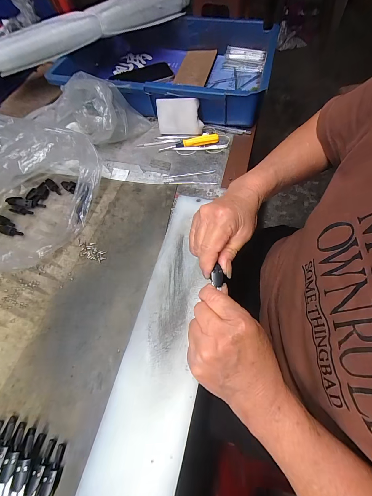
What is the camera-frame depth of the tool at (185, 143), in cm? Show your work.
Edges: (159, 151), (219, 136)
Real size parallel to the image plane ~ 11.8 cm
Apparent size = sqrt((219 - 159)**2 + (151 - 136)**2) = 62 px
Focal length ~ 230 px
Depth = focal length * real size / apparent size = 230 * 11.8 / 62 = 43.8 cm
